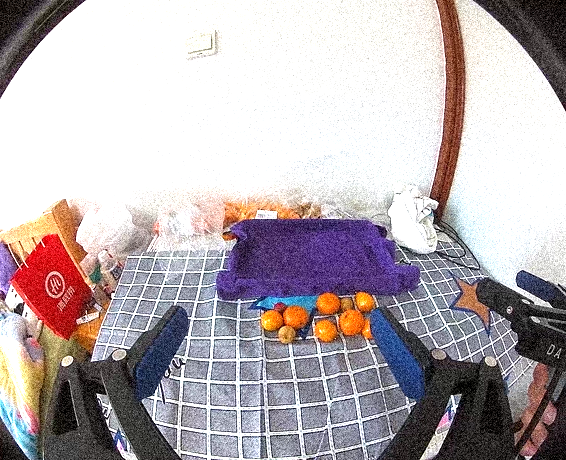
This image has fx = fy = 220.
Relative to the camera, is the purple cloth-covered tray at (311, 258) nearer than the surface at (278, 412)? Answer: No.
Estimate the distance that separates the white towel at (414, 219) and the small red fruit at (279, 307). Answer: About 395 millimeters.
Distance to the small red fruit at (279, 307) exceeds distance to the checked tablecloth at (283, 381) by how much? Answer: About 92 millimeters.
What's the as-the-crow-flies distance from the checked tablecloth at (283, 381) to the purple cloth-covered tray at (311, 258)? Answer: About 272 millimeters.
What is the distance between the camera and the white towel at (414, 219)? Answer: About 471 millimeters.
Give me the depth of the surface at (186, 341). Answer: About 310 millimeters.
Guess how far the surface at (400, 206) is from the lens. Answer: About 517 millimeters.
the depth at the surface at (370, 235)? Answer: About 507 millimeters.
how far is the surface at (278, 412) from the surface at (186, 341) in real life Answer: About 183 millimeters.
